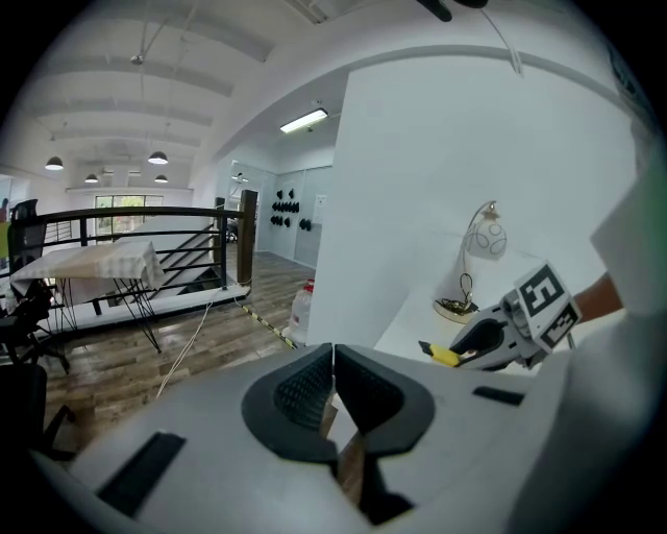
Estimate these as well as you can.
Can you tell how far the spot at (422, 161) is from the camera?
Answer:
58 cm
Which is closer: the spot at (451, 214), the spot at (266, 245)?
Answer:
the spot at (451, 214)
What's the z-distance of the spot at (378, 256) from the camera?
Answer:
76 cm
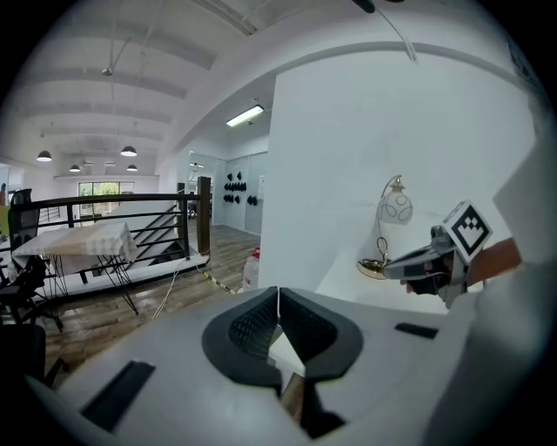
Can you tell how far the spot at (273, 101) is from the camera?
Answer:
83 cm
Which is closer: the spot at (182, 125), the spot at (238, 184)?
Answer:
the spot at (182, 125)
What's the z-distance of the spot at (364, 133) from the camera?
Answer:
54 cm
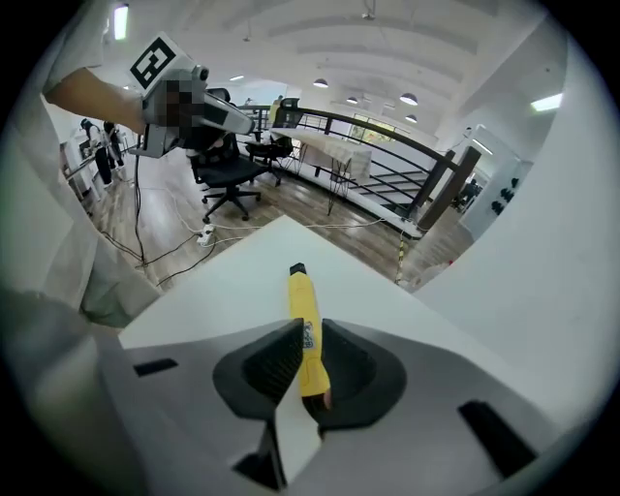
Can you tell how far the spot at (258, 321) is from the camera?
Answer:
14 cm
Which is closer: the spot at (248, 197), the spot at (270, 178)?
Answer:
the spot at (248, 197)
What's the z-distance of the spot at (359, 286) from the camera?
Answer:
20 cm
